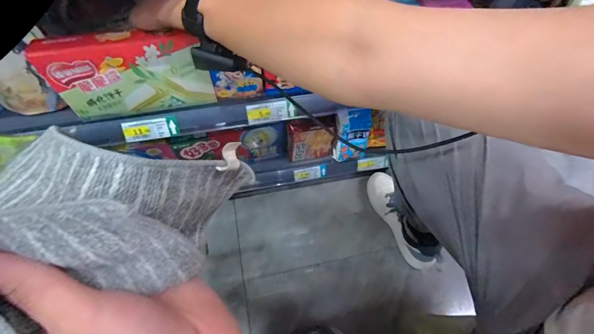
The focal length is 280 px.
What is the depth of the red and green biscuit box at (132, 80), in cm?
45.0
